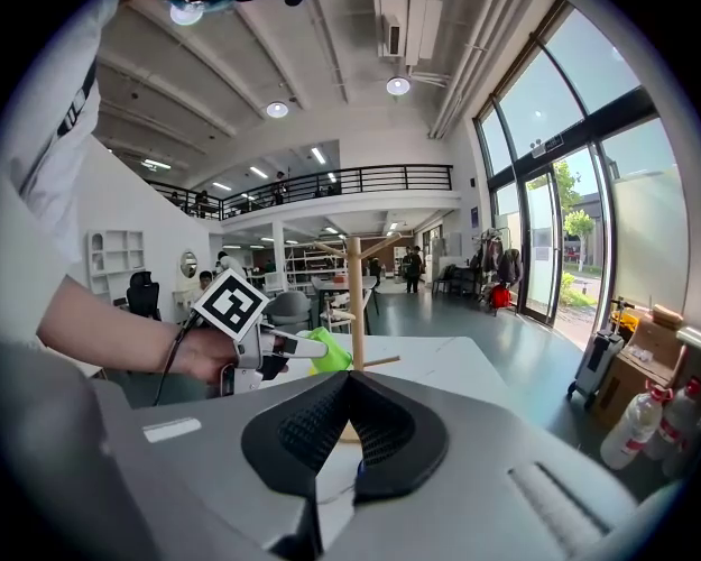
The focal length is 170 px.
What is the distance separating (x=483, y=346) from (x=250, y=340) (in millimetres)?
2433

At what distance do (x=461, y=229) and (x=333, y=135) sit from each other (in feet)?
15.513

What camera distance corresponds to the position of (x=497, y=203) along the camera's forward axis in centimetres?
288.3

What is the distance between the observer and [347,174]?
181.30 inches

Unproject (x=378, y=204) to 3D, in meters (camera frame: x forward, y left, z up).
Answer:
(4.354, -0.757, 2.053)

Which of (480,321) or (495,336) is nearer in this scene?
(495,336)

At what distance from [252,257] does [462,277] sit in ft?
26.272

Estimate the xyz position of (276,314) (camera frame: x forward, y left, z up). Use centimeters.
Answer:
(170.5, 79.1, -36.3)

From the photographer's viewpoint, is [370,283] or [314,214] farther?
[314,214]

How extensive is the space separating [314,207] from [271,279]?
2.400 m

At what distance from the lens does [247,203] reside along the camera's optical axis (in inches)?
207.63

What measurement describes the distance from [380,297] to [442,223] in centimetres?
357.4

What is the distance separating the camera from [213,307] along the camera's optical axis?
0.159 m

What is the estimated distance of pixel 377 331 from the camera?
8.207ft

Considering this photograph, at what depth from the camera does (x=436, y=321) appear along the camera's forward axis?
2.635 meters

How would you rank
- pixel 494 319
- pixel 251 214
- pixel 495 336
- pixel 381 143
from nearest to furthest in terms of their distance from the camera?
pixel 495 336 < pixel 494 319 < pixel 381 143 < pixel 251 214

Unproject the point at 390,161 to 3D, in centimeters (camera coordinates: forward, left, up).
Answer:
(433.9, -117.7, 350.8)

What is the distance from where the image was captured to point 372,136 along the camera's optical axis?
425.9 cm

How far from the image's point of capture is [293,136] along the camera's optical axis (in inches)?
174.66

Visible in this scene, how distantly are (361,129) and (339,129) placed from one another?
696 mm

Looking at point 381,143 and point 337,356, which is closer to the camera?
point 337,356

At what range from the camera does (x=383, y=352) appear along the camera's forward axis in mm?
533

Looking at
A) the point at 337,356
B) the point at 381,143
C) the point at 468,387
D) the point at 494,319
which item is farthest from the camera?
the point at 381,143
